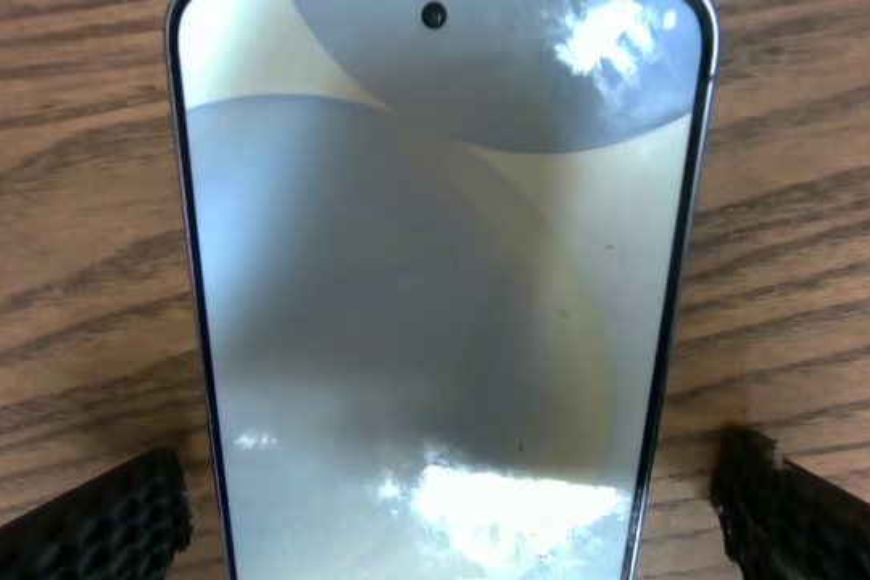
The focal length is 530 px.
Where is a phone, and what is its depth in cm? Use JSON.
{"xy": [442, 147], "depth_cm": 7.4}
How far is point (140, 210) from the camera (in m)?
0.087
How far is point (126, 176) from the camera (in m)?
0.086
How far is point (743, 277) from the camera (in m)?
0.087
